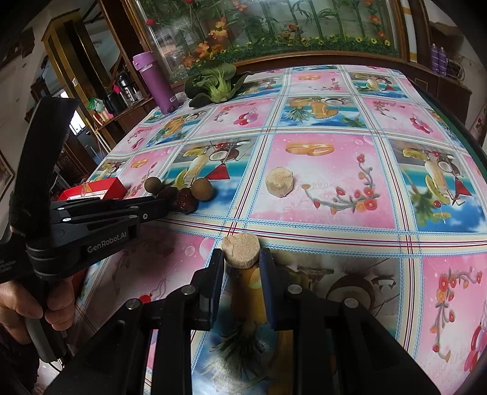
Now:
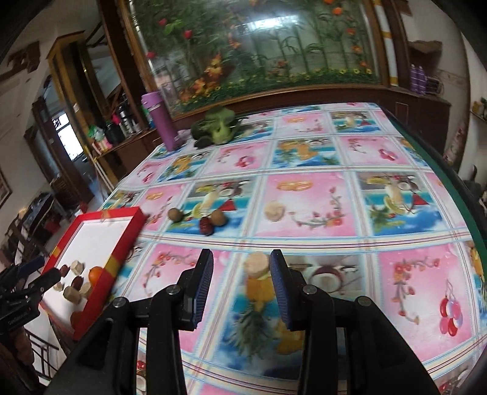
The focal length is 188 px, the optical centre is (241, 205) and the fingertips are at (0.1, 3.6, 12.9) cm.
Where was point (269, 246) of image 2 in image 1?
[271, 236]
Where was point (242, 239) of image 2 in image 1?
[233, 222]
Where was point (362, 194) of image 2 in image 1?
[399, 169]
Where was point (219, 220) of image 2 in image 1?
[205, 192]
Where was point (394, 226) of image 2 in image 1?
[440, 219]
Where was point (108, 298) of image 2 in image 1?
[80, 289]
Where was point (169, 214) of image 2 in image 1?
[145, 184]
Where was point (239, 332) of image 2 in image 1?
[220, 360]
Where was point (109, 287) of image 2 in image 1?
[82, 277]
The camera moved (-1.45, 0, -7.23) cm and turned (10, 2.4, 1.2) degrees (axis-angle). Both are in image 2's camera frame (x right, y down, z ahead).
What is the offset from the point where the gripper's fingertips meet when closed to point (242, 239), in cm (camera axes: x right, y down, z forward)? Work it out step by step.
In image 1: (233, 222)
Lens distortion: small
With the camera's turn undone = (233, 222) rotated by (-10, -2.4, -1.2) degrees = (225, 256)
Parallax in x = 225 − 242 = -17 px
Pixels from centre = 225 − 241 = -16 px
Depth = (focal length × move right − pixels from centre × move ahead) / parallax = (188 × (-1.45) − (-16) × (-7.23)) / (-17) = (-272.6 − 115.68) / (-17) = -388.28 / (-17) = 22.8 cm
Right of the camera = (x − centre x) × depth / focal length = (242 − 241) × 22.8 / 188 = 0.1 cm
Down from the camera = (y − centre y) × depth / focal length = (239 − 205) × 22.8 / 188 = 4.1 cm
From the fingertips = (right, down, depth) − fingertips = (0.1, 4.1, 22.8) − (0.1, 3.6, 12.9) = (0.0, 0.5, 9.9) cm
Between the fingers? no
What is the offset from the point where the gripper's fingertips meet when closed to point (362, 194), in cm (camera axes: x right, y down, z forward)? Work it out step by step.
In image 1: (399, 169)
Lens distortion: too large to triangulate
Depth ≈ 21.9 cm
Right of the camera ≈ 16.6 cm
Down from the camera ≈ -1.5 cm
From the fingertips = (right, down, depth) − fingertips = (16.6, -1.5, 21.9) − (0.1, 3.6, 12.9) = (16.5, -5.1, 9.0) cm
Between the fingers? no
